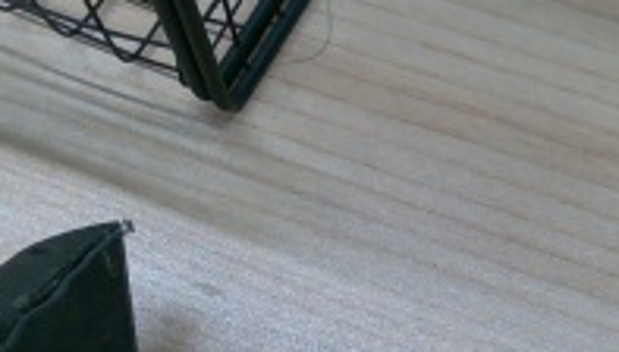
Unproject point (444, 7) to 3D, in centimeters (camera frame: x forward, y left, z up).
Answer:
(12.9, -2.6, 3.2)

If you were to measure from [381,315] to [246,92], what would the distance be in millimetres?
46

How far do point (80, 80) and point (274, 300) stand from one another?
5.6 cm

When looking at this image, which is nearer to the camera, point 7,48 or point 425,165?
point 425,165

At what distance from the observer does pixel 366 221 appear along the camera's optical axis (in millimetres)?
109

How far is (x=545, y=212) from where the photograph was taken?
10.6 centimetres

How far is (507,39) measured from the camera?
0.124 meters

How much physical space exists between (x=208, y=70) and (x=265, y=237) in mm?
27

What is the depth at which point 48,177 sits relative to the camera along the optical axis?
0.119m

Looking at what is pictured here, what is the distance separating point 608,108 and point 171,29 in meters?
0.073

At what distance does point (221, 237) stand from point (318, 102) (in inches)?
1.16

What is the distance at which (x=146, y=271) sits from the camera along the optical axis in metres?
0.109

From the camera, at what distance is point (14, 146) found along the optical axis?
0.123m

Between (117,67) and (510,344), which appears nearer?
(510,344)

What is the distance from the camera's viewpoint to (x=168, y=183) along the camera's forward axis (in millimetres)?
116

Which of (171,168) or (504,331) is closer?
(504,331)

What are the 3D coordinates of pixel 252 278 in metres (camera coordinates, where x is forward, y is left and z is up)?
(0.106, 0.008, -0.016)

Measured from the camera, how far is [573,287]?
0.326 ft

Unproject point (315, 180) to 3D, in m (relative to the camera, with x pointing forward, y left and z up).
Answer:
(0.113, -0.001, -0.001)

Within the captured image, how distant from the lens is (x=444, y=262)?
10.4cm
